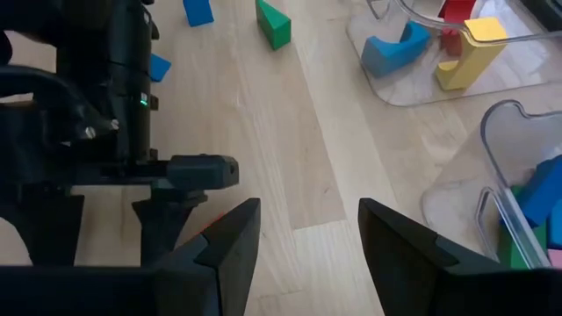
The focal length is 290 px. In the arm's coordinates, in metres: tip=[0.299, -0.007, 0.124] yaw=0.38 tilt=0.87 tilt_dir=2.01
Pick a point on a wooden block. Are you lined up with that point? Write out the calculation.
Wooden block: at (274, 22)
Going straight down, the gripper lands at: (307, 263)
Offset right in the image ≈ -0.029 m
Offset up in the image ≈ 0.244 m
Image right, in the arm's axes = (cos(yaw), sin(yaw)) = (cos(0.38), sin(0.38)) = (0.929, 0.371)
Image up, in the arm's axes = (-sin(yaw), cos(yaw)) = (-0.371, 0.929)
Move = offset right · image right + offset up · image up = -0.029 · (0.929, 0.371) + 0.244 · (-0.371, 0.929) = (-0.117, 0.216) m
Goal = tip + move = (0.299, -0.007) + (-0.117, 0.216) = (0.182, 0.209) m
Length of the move = √((-0.117)² + 0.216²) = 0.246 m
Lined up (within 0.02 m)? 0.246 ≥ 0.02, so no
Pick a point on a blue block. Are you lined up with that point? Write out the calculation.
Blue block: at (385, 56)
Going straight down, the gripper lands at: (307, 263)
Offset right in the image ≈ 0.084 m
Offset up in the image ≈ 0.191 m
Image right, in the arm's axes = (cos(yaw), sin(yaw)) = (cos(0.38), sin(0.38)) = (0.929, 0.371)
Image up, in the arm's axes = (-sin(yaw), cos(yaw)) = (-0.371, 0.929)
Move = offset right · image right + offset up · image up = 0.084 · (0.929, 0.371) + 0.191 · (-0.371, 0.929) = (0.007, 0.209) m
Goal = tip + move = (0.299, -0.007) + (0.007, 0.209) = (0.306, 0.202) m
Length of the move = √(0.007² + 0.209²) = 0.209 m
Lined up (within 0.02 m)? 0.209 ≥ 0.02, so no
